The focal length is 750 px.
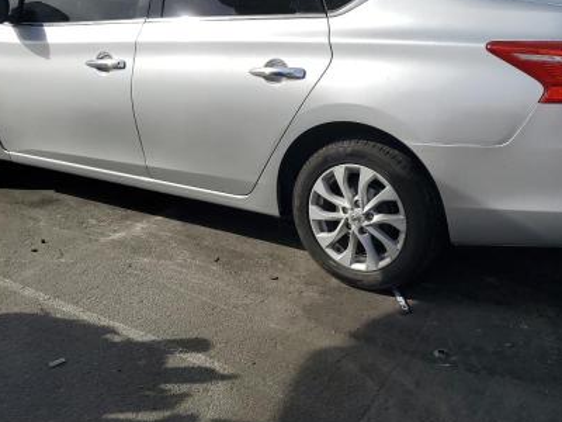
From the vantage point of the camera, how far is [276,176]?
3.60m

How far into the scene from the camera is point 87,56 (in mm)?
4040

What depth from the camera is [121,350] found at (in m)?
3.11

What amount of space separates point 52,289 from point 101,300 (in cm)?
29

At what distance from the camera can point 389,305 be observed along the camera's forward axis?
340cm

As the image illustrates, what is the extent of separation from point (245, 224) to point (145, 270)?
771mm

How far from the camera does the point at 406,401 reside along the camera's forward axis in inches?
107

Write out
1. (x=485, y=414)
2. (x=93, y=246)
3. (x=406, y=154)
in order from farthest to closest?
(x=93, y=246), (x=406, y=154), (x=485, y=414)

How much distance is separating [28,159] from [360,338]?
250 cm

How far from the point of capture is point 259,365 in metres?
2.98

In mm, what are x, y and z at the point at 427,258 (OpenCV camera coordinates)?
(651, 208, 3315)

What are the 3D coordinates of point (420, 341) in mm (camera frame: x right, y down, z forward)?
(578, 536, 3110)

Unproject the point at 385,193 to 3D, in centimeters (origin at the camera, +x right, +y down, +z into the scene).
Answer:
(46, -8, 328)

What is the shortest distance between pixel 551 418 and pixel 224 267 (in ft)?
5.86

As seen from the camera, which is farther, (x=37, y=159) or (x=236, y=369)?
(x=37, y=159)

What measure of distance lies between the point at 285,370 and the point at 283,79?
1.29 metres

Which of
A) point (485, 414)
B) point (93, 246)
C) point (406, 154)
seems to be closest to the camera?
point (485, 414)

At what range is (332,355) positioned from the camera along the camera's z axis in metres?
3.04

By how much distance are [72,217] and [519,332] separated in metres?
2.70

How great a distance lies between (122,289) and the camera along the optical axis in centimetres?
363

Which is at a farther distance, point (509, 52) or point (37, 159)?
point (37, 159)

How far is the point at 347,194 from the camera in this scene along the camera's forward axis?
3404 mm

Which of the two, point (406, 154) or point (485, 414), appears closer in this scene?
point (485, 414)
